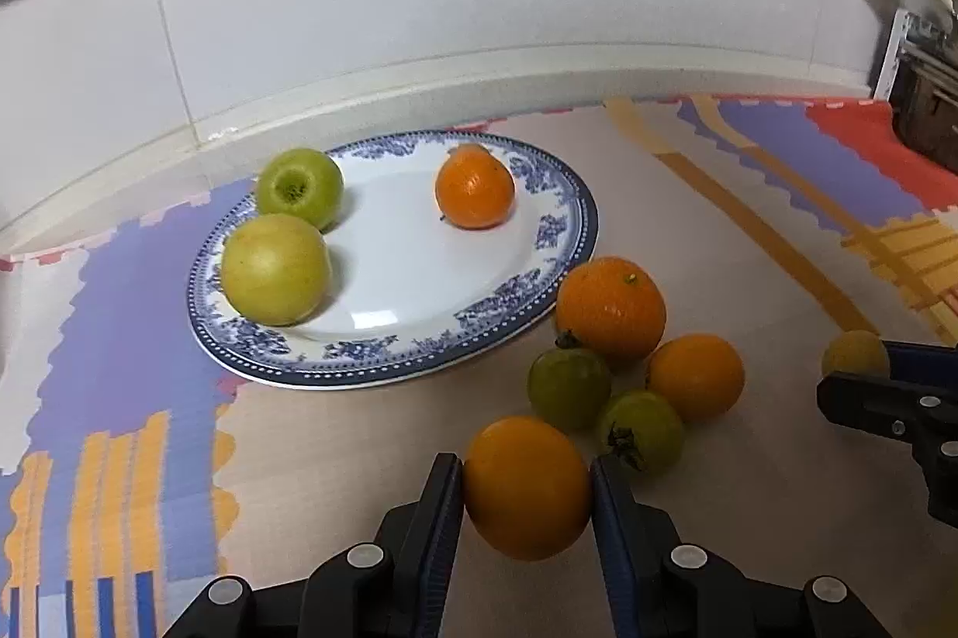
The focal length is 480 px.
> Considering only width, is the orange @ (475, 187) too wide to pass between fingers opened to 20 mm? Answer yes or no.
yes
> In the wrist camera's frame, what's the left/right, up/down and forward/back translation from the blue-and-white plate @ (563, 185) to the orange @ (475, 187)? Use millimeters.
left 45 mm / down 12 mm / back 32 mm
